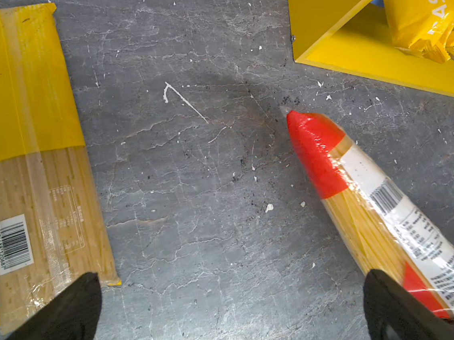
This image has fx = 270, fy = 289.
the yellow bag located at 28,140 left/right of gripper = left
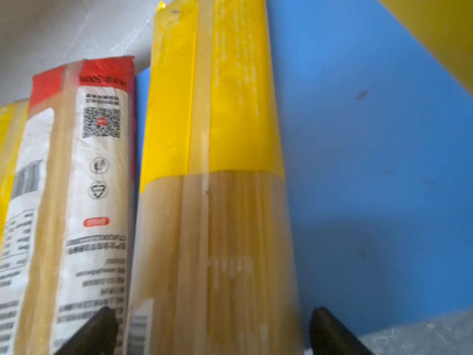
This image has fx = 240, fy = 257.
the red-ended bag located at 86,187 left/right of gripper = left
